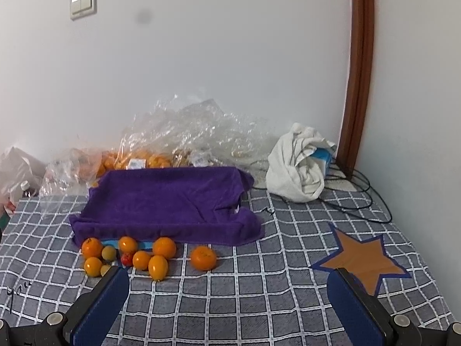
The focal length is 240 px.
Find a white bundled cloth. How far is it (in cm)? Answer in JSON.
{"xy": [295, 175], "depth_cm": 48.6}
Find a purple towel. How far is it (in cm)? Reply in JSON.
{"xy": [190, 205], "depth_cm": 49.5}
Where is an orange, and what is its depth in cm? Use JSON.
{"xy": [164, 247], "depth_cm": 37.9}
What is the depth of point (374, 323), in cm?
6.5
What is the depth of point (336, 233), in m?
0.429
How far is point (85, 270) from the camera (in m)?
0.339
